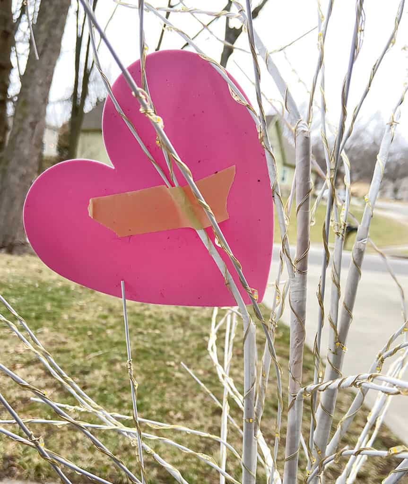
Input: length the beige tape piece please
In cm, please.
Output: 11.9 centimetres
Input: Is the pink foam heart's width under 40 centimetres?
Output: Yes
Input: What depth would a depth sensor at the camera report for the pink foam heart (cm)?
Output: 53.9 centimetres
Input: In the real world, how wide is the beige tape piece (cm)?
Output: 3.9 centimetres
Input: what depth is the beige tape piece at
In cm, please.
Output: 50.3 centimetres
